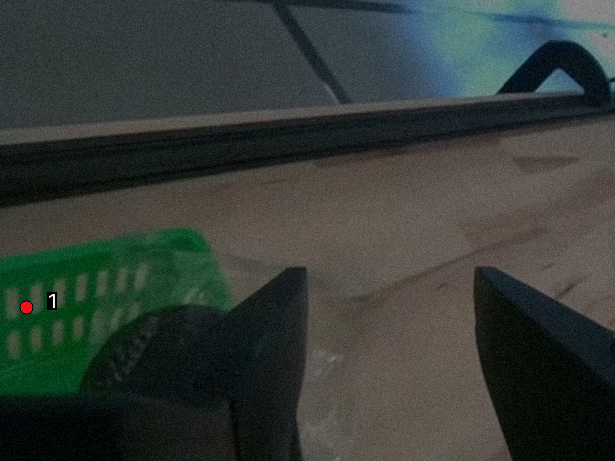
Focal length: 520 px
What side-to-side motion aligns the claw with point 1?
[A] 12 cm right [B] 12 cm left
B

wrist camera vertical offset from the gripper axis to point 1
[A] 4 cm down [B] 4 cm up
A

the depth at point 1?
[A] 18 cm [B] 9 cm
A

